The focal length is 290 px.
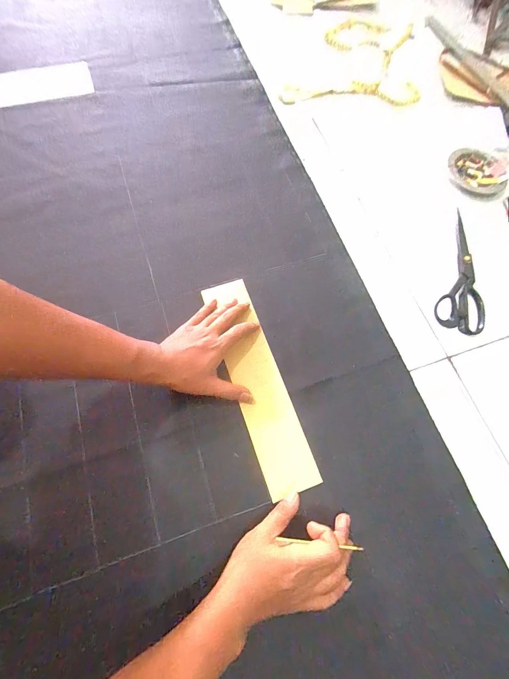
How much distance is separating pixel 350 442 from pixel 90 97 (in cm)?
81.0

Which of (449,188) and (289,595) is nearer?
(289,595)

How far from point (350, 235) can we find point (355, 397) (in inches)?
11.58

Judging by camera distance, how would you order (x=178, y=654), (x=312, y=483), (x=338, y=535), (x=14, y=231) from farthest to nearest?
(x=14, y=231)
(x=312, y=483)
(x=338, y=535)
(x=178, y=654)

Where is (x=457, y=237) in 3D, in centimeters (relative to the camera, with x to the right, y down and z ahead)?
(35.0, -17.6, 49.5)

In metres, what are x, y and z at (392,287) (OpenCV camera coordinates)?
(0.239, -0.091, 0.497)

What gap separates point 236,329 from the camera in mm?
409

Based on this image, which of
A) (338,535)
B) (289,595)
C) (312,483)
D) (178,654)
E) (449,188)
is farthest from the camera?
(449,188)

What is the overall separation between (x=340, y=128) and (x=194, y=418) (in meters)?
0.606

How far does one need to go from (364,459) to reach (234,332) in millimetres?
276

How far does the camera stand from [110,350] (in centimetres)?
30.8

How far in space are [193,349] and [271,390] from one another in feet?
0.425

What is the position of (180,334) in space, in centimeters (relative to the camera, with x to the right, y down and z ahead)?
(-10.1, -0.6, 39.5)

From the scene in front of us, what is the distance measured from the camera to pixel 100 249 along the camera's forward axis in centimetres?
49.2

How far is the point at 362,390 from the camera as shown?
0.433 m

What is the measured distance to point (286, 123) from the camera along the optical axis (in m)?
0.601

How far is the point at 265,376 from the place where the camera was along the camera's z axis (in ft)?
1.383

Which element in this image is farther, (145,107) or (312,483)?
(145,107)

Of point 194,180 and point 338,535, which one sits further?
point 194,180

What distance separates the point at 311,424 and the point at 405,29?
0.965 m

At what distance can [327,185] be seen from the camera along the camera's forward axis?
54.8 centimetres

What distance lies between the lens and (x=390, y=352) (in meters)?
0.427

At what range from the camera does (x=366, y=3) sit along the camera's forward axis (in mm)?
673
